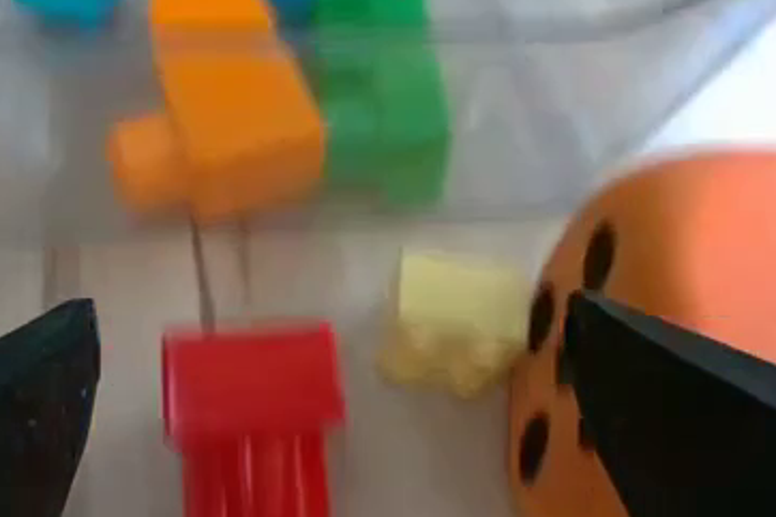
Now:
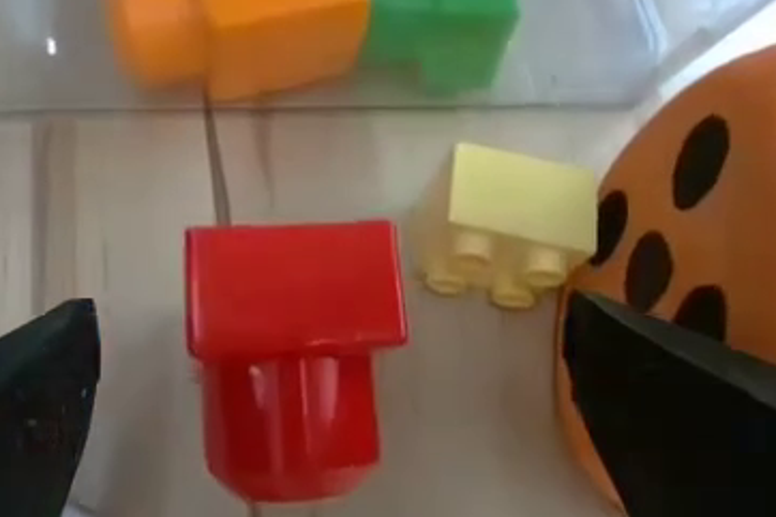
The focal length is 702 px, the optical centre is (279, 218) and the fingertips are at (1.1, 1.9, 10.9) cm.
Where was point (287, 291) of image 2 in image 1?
[246, 382]
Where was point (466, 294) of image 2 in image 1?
[421, 384]
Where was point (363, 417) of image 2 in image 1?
[316, 486]
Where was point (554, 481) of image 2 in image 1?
out of view
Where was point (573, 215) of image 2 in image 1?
[507, 312]
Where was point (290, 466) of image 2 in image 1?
out of view
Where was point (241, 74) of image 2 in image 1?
[220, 195]
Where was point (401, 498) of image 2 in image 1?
out of view
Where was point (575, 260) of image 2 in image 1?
[513, 351]
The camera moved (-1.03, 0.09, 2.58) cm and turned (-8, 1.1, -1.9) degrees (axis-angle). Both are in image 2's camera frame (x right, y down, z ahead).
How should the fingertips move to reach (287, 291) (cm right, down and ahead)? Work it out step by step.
Match in image 1: (246, 382)
Lens distortion: small
Corrected for the turn = (246, 382) rotated by (8, -1.1, 1.9) degrees = (230, 280)
Parallax in x = 230 − 287 = -57 px
Pixels from centre = 230 − 279 = -49 px
Depth = (focal length × move right − pixels from centre × move ahead) / parallax = (702 × (-1.03) − (-49) × 2.58) / (-57) = (-723.06 − (-126.42)) / (-57) = -596.64 / (-57) = 10.5 cm
Right of the camera = (x − centre x) × depth / focal length = (287 − 279) × 10.5 / 702 = 0.1 cm
Down from the camera = (y − centre y) × depth / focal length = (291 − 218) × 10.5 / 702 = 1.1 cm
Offset = (right, down, depth) − fingertips = (0.1, 1.1, 10.5) − (1.1, 1.9, 10.9) = (-1.0, -0.8, -0.4) cm
Between the fingers? yes
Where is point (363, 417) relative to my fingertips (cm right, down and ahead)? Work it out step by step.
Match in image 1: (316, 486)
Lens distortion: small
Corrected for the turn = (316, 486) rotated by (8, -1.1, 1.9) degrees = (294, 379)
Parallax in x = 294 − 363 = -69 px
Pixels from centre = 294 − 279 = 15 px
Depth = (focal length × move right − pixels from centre × move ahead) / parallax = (702 × (-1.03) − 15 × 2.58) / (-69) = (-723.06 − 38.7) / (-69) = -761.76 / (-69) = 11.0 cm
Right of the camera = (x − centre x) × depth / focal length = (363 − 279) × 11.0 / 702 = 1.3 cm
Down from the camera = (y − centre y) × depth / focal length = (417 − 218) × 11.0 / 702 = 3.1 cm
Offset = (right, down, depth) − fingertips = (1.3, 3.1, 11.0) − (1.1, 1.9, 10.9) = (0.2, 1.2, 0.1) cm
Between the fingers? maybe
